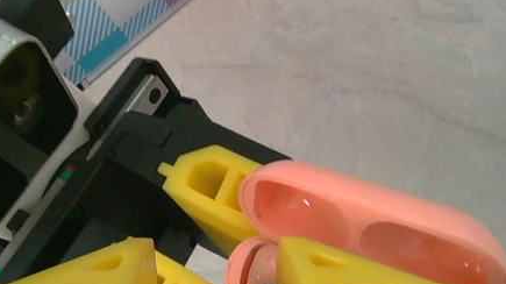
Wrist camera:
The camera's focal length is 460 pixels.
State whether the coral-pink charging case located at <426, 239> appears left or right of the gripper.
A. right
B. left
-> A
